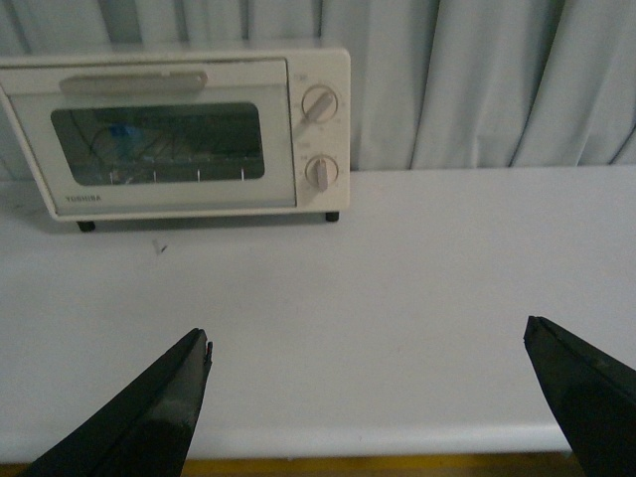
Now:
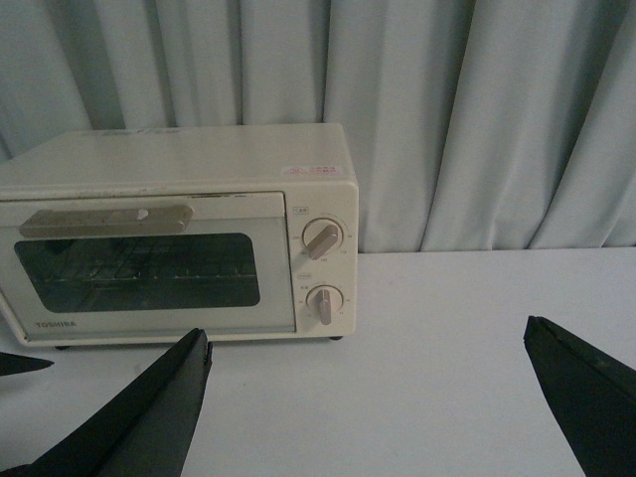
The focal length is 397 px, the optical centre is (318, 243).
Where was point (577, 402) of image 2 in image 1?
on the gripper
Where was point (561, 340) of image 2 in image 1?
on the gripper
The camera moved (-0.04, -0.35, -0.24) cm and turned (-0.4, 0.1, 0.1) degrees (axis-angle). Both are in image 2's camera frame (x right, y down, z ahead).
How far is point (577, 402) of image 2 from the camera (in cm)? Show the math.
In image 1: it moves with the camera, so can't triangulate
Estimated depth ~ 8.2 cm
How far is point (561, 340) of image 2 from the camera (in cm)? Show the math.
In image 1: it moves with the camera, so can't triangulate
Estimated depth ~ 8.7 cm
